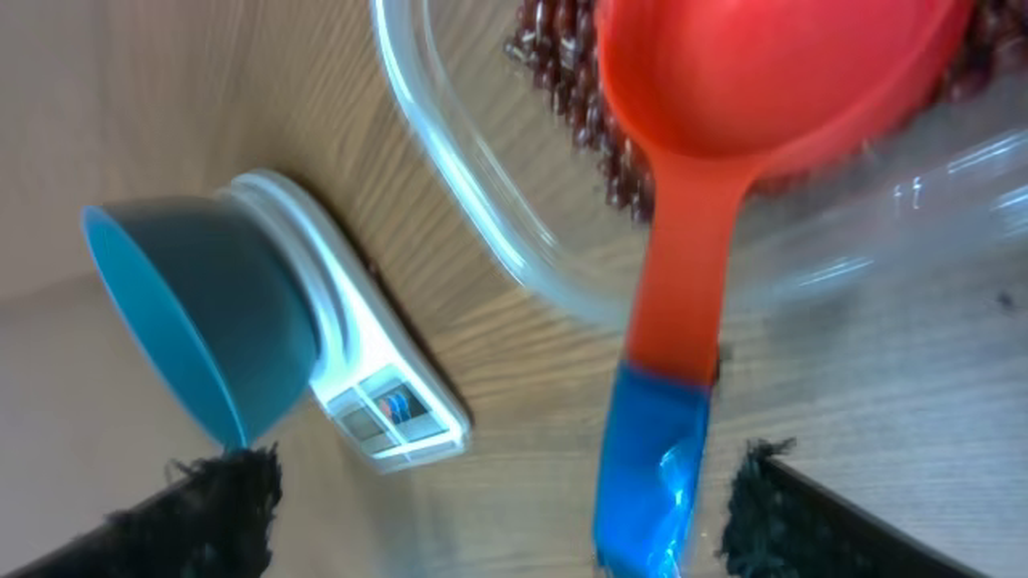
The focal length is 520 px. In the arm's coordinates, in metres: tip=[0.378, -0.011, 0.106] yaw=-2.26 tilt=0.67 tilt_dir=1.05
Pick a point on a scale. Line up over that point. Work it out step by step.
Scale: at (383, 395)
Where the gripper would land: (603, 380)
Error right in the picture ≈ -0.186 m
Error up in the picture ≈ -0.158 m
Picture right, in the arm's axes = (cos(yaw), sin(yaw)) = (cos(-2.26), sin(-2.26)) = (-0.636, -0.772)
Picture up, in the arm's axes = (-sin(yaw), cos(yaw)) = (0.772, -0.636)
Move = error right * picture right + error up * picture up = -0.186 * (-0.636, -0.772) + (-0.158) * (0.772, -0.636) = (-0.004, 0.244) m
New position = tip + move = (0.378, -0.011) + (-0.004, 0.244) = (0.374, 0.233) m
Distance to move = sqrt((-0.004)^2 + 0.244^2) = 0.244 m
Lined up already (within 0.02 m)? 0.244 >= 0.02, so no
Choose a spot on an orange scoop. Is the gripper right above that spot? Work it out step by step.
Orange scoop: at (755, 85)
Where the gripper would land: (603, 380)
Error right in the picture ≈ 0.009 m
Error up in the picture ≈ 0.059 m
Picture right, in the arm's axes = (cos(yaw), sin(yaw)) = (cos(-2.26), sin(-2.26)) = (-0.636, -0.772)
Picture up, in the arm's axes = (-sin(yaw), cos(yaw)) = (0.772, -0.636)
Move = error right * picture right + error up * picture up = 0.009 * (-0.636, -0.772) + 0.059 * (0.772, -0.636) = (0.040, -0.044) m
New position = tip + move = (0.378, -0.011) + (0.040, -0.044) = (0.418, -0.055) m
Distance to move = sqrt(0.040^2 + (-0.044)^2) = 0.059 m
Lined up (within 0.02 m)? 0.059 >= 0.02, so no
